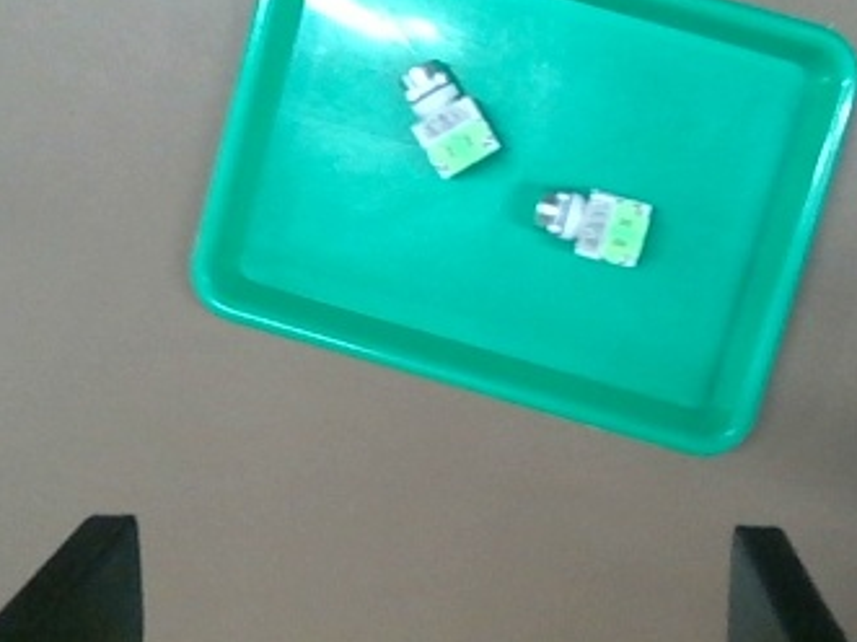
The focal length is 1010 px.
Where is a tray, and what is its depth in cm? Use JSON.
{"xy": [337, 247], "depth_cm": 60.3}
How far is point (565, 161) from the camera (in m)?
0.591
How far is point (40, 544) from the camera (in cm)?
62.9
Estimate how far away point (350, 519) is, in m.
0.618
